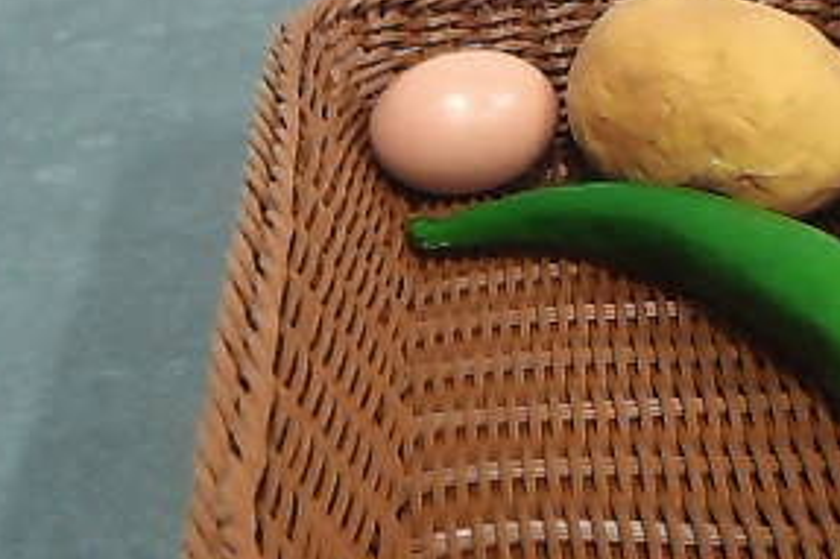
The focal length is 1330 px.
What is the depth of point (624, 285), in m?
0.36
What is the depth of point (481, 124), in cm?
39.7
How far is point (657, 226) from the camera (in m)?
0.35
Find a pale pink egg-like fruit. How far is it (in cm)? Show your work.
Position in the image: (460, 124)
Opposite edges: (370, 122), (554, 122)
Size in pixels = 554 - 370 = 184 px
Physical size ~ 5.6 cm
Distance = focal length * physical size / size in pixels = 1330 * 5.6 / 184 = 40.5 cm
